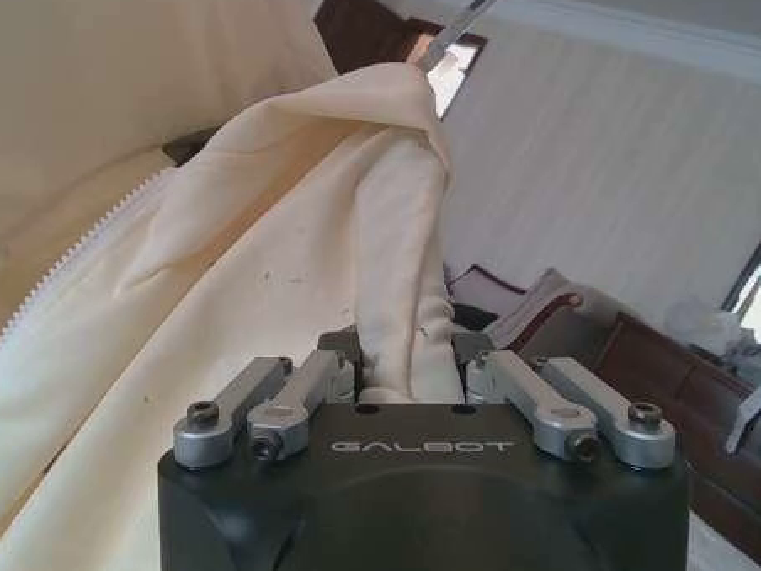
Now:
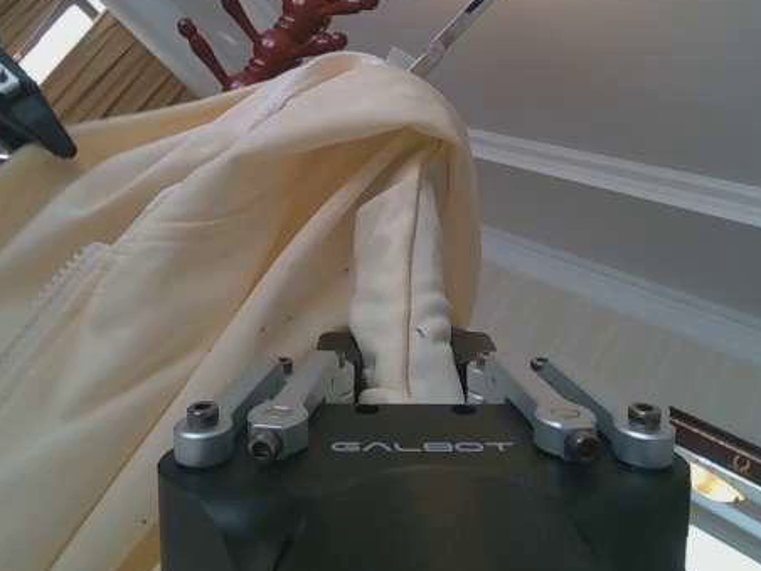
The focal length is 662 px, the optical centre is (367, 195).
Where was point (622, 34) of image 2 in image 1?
out of view
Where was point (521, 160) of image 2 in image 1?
out of view
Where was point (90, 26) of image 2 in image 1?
out of view
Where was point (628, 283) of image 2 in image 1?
[753, 47]
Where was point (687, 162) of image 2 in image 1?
out of view
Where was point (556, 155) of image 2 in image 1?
out of view
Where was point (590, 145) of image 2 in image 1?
out of view
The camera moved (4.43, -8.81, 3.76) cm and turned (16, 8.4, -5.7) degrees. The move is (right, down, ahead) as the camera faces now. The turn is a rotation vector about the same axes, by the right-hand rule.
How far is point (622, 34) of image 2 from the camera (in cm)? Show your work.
In image 1: out of view, so can't triangulate
Depth by eye ~ 237.5 cm
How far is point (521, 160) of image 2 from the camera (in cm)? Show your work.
In image 1: out of view, so can't triangulate
Depth by eye ~ 348.1 cm
